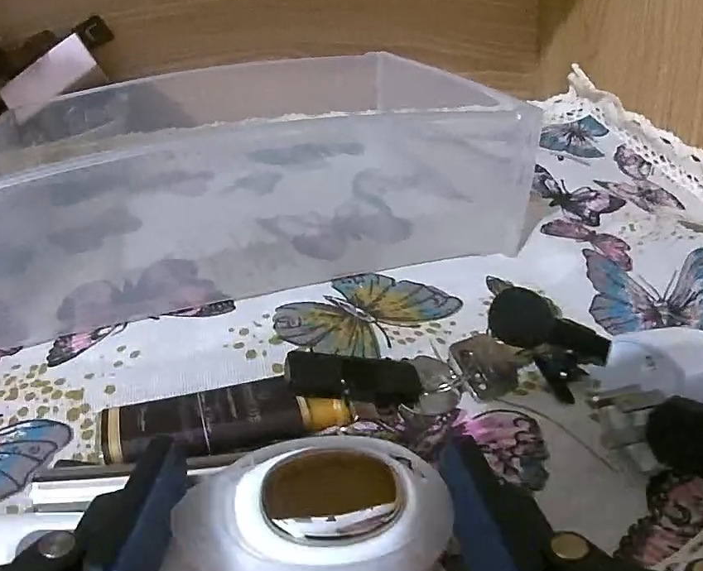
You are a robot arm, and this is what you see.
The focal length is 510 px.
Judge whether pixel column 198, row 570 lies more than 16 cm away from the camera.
No
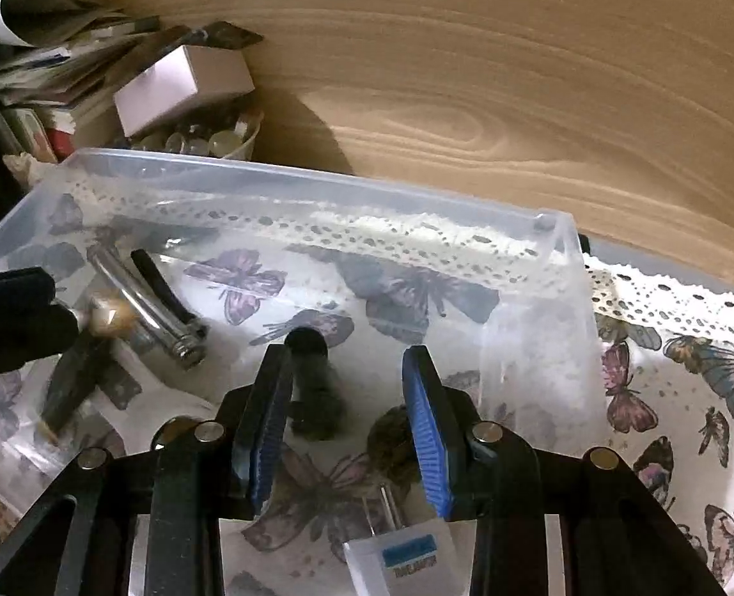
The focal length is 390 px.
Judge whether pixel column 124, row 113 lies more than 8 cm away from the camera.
Yes
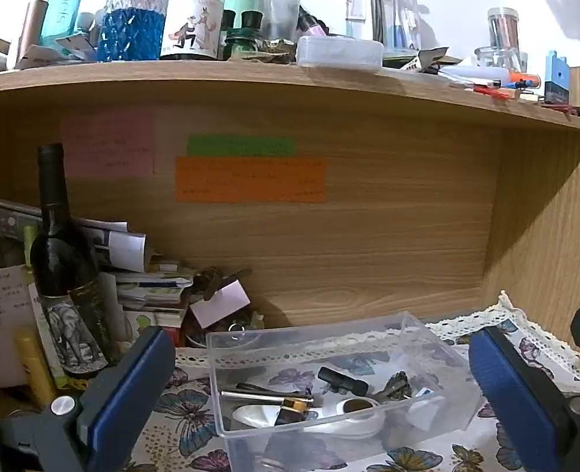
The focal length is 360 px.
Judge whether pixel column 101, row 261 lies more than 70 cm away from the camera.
No
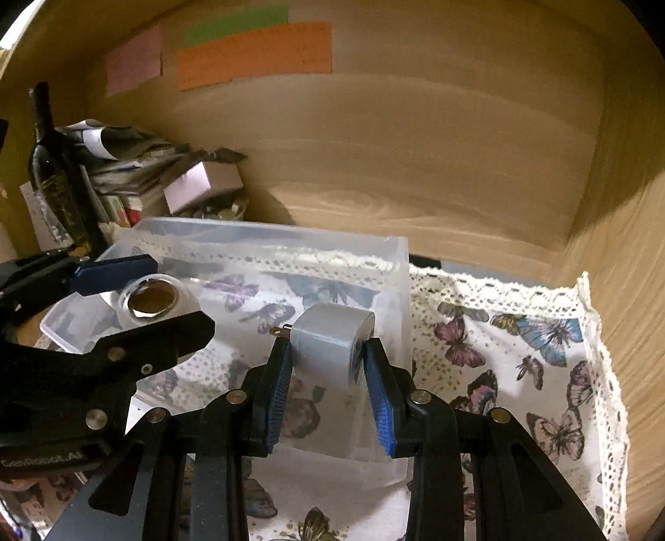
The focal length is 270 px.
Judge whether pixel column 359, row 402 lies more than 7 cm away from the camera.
Yes
